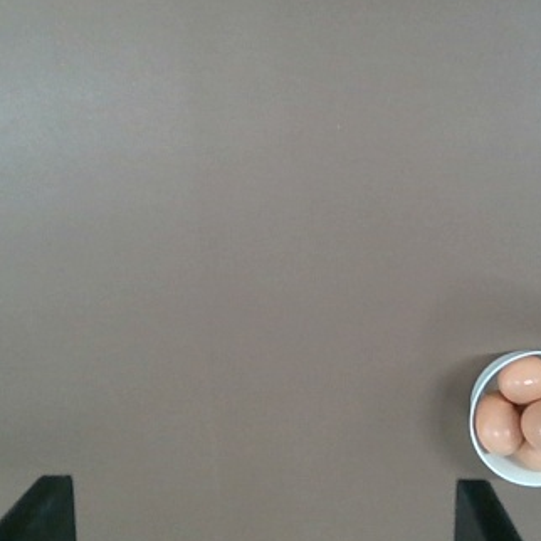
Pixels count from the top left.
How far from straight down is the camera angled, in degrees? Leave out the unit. 9
